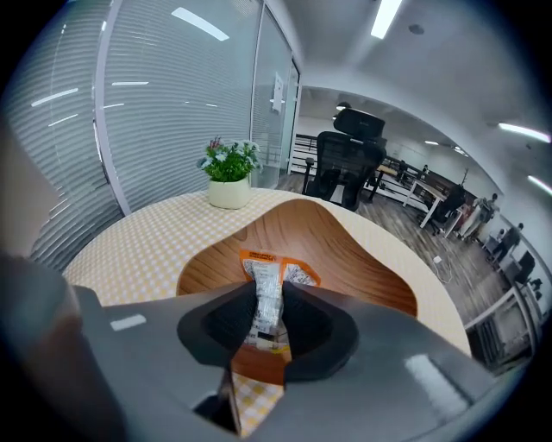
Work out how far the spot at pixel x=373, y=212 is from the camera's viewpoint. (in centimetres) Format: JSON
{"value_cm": 192.2}

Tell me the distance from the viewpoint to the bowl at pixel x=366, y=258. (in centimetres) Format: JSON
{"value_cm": 16.7}

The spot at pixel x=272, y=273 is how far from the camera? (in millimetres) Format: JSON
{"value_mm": 107}

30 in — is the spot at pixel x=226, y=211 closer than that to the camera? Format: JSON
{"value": true}

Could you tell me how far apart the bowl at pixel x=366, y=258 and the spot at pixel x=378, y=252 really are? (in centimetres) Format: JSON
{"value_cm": 14.4}

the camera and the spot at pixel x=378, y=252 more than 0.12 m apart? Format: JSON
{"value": true}

